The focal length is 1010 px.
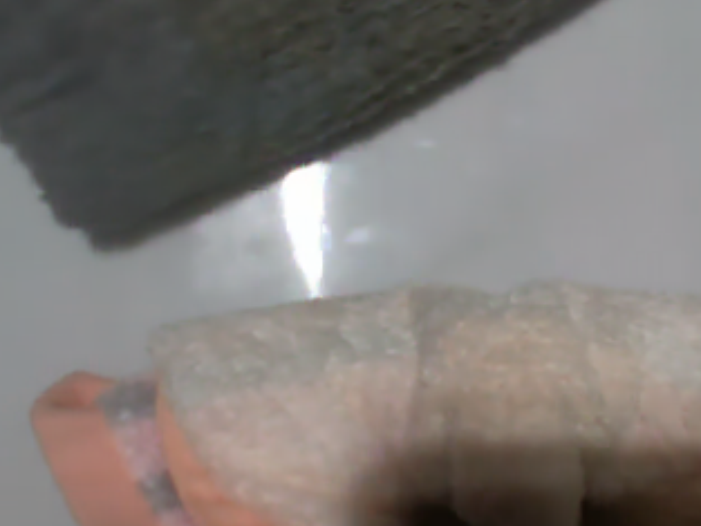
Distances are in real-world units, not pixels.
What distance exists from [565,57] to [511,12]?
0.096ft

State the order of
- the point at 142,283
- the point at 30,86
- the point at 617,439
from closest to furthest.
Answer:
the point at 617,439 → the point at 30,86 → the point at 142,283

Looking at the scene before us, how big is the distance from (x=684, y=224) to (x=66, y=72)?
0.16 meters

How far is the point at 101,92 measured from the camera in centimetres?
22.6

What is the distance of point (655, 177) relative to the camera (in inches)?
10.40

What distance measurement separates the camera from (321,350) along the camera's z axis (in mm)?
162

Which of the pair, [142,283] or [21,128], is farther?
[142,283]

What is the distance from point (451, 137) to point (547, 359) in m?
0.12

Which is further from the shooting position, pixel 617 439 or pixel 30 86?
pixel 30 86

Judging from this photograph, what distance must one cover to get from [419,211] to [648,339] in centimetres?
11.2

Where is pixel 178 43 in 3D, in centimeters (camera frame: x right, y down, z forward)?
(-3.9, -4.9, 22.8)

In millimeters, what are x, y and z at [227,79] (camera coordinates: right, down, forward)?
(-28, -42, 231)

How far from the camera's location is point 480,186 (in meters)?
0.26

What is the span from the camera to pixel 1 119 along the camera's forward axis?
8.83 inches

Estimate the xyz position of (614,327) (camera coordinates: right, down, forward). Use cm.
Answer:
(4.2, 1.0, 16.0)

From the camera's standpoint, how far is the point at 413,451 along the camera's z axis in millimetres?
154

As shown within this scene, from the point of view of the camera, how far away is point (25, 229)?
0.26 m

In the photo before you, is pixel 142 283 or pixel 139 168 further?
pixel 142 283

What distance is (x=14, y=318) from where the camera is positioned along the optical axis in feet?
0.85

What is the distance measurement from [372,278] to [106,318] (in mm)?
70

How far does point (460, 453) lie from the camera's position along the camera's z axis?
0.498ft

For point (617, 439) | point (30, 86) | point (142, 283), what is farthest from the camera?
point (142, 283)
